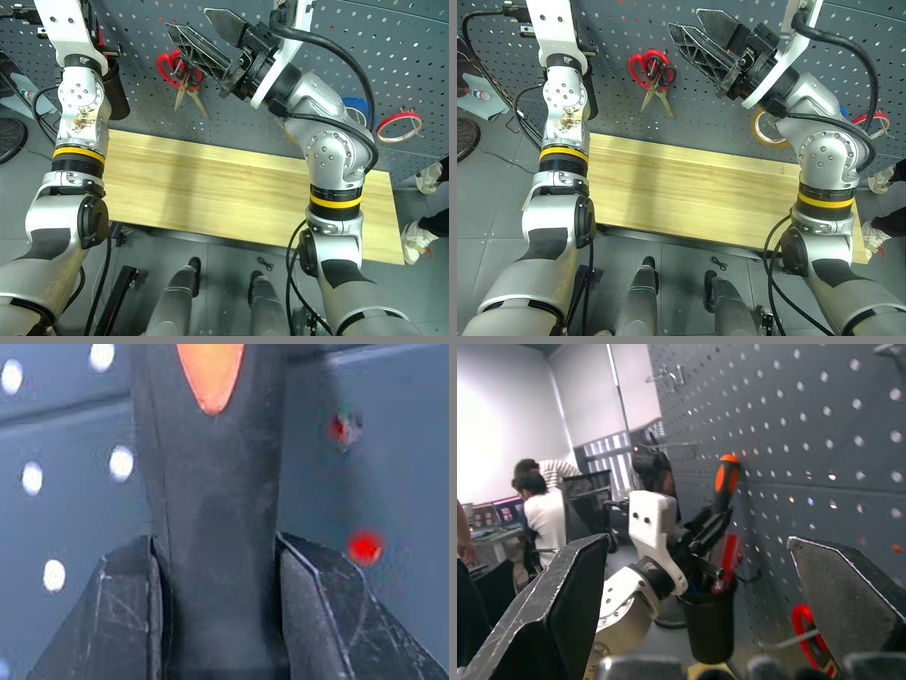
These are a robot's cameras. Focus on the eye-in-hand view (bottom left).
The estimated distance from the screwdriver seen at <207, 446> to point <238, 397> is 0.3 inches.
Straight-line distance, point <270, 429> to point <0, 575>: 4.0 inches.
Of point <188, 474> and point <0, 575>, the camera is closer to point <188, 474>.
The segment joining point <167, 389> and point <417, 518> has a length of 2.7 inches.
